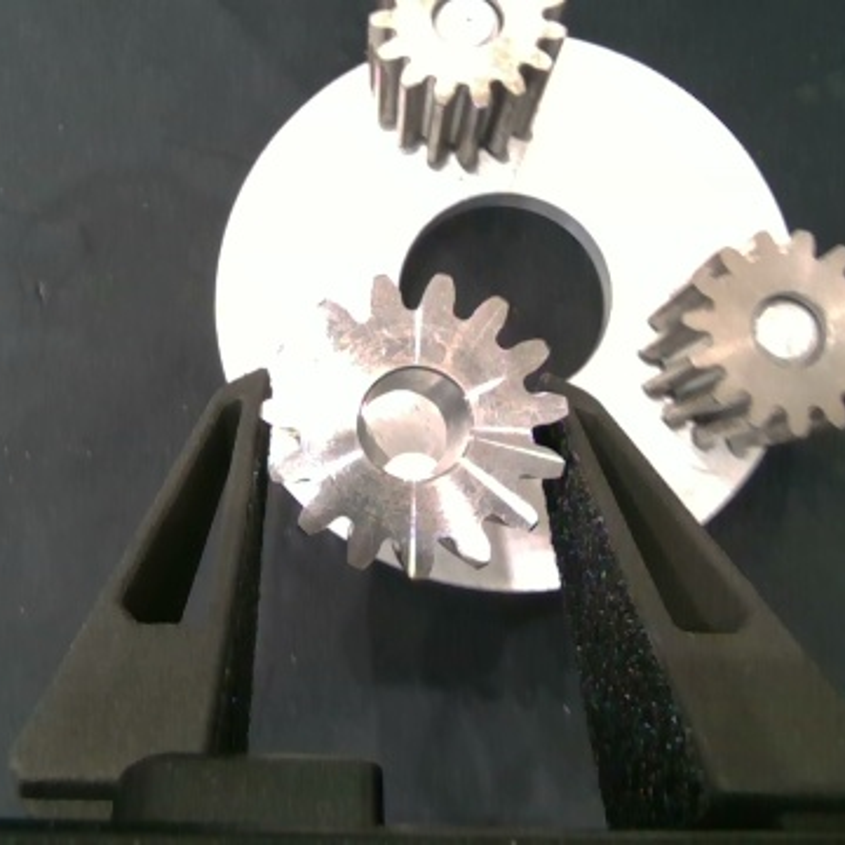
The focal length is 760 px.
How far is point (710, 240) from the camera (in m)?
0.182
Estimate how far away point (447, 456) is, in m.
0.104
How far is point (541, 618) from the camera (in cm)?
18.0
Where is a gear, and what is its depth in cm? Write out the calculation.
Position in the image: (768, 327)
Endpoints: (749, 253), (791, 438)
Span in pixels = sqrt((791 - 749)^2 + (438 - 253)^2) = 190 px
Real span ≈ 3.8 cm
Distance from the camera = focal length * real span / span in pixels = 760 * 3.8 / 190 = 15.2 cm
